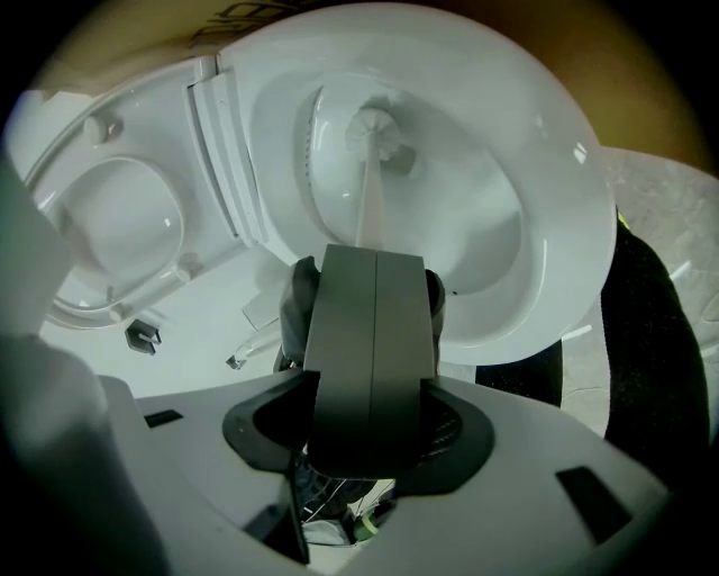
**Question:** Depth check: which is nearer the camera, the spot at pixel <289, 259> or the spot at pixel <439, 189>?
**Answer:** The spot at pixel <439, 189> is closer.

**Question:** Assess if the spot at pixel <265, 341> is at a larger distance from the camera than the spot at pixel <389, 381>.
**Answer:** yes

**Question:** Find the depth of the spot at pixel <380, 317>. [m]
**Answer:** That's 0.092 m.

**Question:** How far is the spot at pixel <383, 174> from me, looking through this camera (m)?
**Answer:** 0.368 m.

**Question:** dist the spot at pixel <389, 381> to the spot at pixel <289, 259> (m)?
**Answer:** Roughly 0.322 m.

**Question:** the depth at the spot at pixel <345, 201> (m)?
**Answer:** Estimated at 0.358 m.

